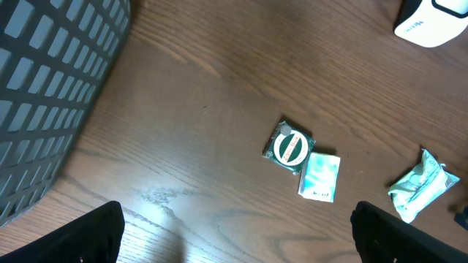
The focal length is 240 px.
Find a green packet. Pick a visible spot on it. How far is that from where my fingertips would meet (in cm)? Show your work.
Where the fingertips would meet: pixel (233, 216), depth: about 9.5 cm
Green packet: pixel (288, 149), depth: about 37.7 cm
Forward = object depth - fingertip depth = 37.7 - 9.5 = 28.2 cm
Right of the fingertips: about 8.4 cm
Down from the fingertips: about -0.7 cm
Straight-line distance = sqrt(forward^2 + right^2 + down^2) = sqrt(28.2^2 + 8.4^2 + (-0.7)^2) = 29.4 cm
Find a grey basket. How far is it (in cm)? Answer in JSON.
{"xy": [63, 35], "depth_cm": 21.2}
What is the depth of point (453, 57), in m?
0.442
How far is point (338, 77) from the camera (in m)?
0.414
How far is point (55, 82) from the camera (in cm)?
23.1
